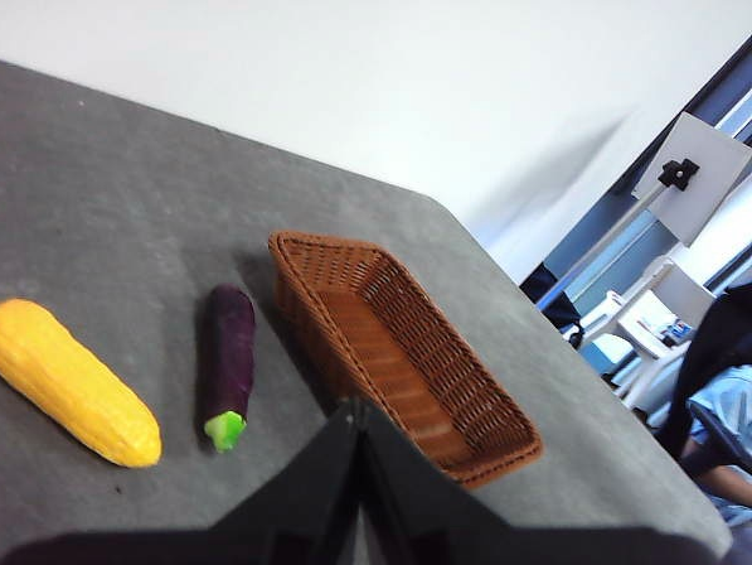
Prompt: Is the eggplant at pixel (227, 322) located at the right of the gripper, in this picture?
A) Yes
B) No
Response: B

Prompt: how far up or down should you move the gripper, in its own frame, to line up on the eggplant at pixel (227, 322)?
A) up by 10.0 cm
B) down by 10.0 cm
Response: B

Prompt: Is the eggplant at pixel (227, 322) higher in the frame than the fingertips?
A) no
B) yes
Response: B

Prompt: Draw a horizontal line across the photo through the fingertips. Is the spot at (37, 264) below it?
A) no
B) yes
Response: A

